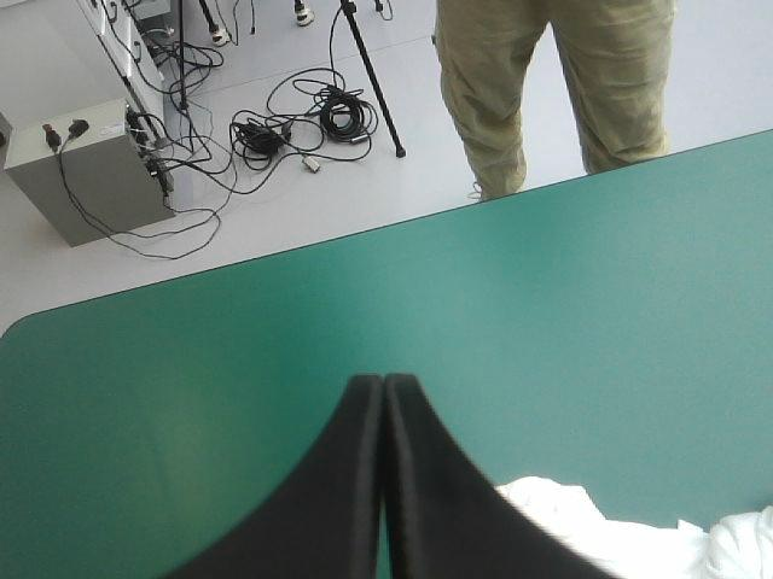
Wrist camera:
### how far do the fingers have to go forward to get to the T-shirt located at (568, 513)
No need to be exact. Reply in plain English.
The T-shirt located at (568, 513) lies ahead of the gripper tips, along the gripper axis, by 23 centimetres.

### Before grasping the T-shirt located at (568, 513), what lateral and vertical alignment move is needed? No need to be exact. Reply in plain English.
The end effector points straight at the T-shirt located at (568, 513) after shifting 13 centimetres to the right and 25 centimetres down.

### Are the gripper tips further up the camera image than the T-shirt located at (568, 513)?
Yes.

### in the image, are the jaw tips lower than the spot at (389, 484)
No.

